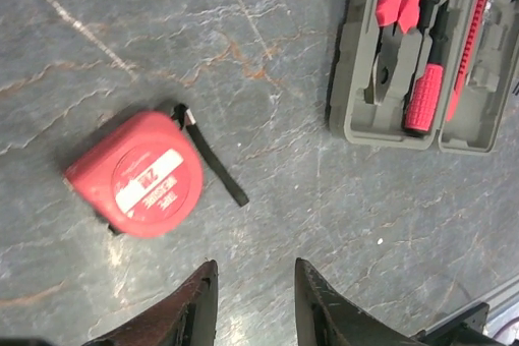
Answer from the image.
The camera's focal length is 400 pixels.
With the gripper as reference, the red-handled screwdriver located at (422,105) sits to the right.
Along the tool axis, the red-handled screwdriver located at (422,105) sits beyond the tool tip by 0.201 m.
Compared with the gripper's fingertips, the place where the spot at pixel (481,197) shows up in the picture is higher.
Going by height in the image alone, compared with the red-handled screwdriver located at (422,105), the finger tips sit lower.
